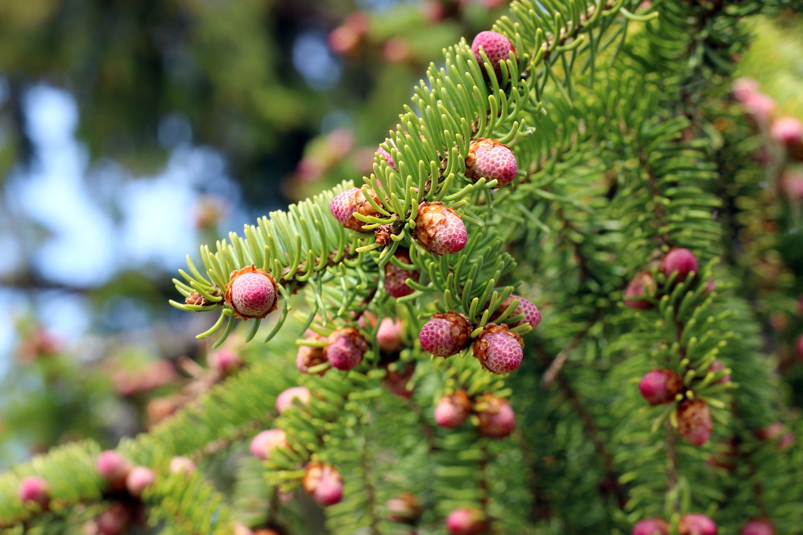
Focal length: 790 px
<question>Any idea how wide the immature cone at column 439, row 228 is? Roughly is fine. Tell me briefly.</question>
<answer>Just about 0.01 m.</answer>
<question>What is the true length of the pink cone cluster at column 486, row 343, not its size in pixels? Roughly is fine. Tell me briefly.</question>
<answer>around 0.03 m</answer>
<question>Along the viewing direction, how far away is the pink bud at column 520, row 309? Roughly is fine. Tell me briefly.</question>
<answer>The camera is 0.22 m from the pink bud at column 520, row 309.</answer>
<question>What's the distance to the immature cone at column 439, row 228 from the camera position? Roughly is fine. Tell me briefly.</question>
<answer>The depth is 0.19 m.</answer>
